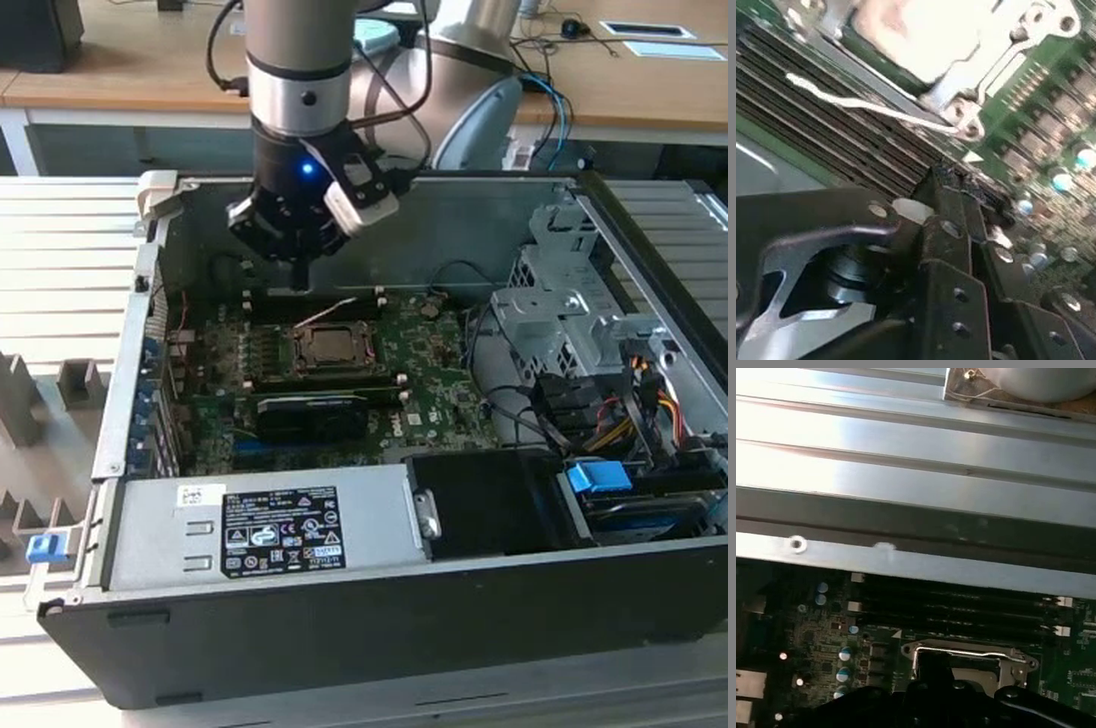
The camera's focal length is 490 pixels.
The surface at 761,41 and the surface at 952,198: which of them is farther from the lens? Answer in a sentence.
Ranking the surface at 761,41 and the surface at 952,198 by depth, the farther comes out as the surface at 761,41.

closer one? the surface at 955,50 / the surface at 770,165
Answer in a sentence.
Between the surface at 955,50 and the surface at 770,165, the one closer to the camera is the surface at 955,50.

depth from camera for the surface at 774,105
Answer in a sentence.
Measured from the camera, the surface at 774,105 is 8.2 inches away.

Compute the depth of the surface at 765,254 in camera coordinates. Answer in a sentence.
Along the camera's viewing axis, the surface at 765,254 is 3.2 inches out.

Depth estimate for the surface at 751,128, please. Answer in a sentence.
Relative to the camera, the surface at 751,128 sits at a depth of 8.5 inches.

